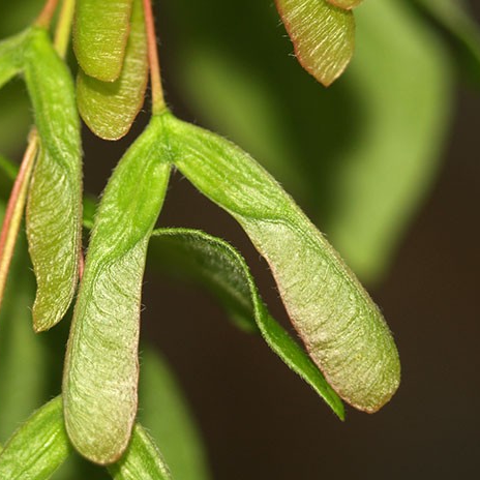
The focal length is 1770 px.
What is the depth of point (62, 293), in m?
0.156
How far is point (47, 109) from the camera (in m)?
0.167
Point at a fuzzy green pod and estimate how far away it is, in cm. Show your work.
Pixel: (112, 303)
Edge pixels: (90, 458), (155, 120)
Apparent size = √((155 − 90)² + (458 − 120)²) = 344 px
Physical size ≈ 3.0 cm
Depth = focal length × physical size / apparent size = 1770 × 3.0 / 344 = 15.4 cm
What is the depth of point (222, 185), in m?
0.161
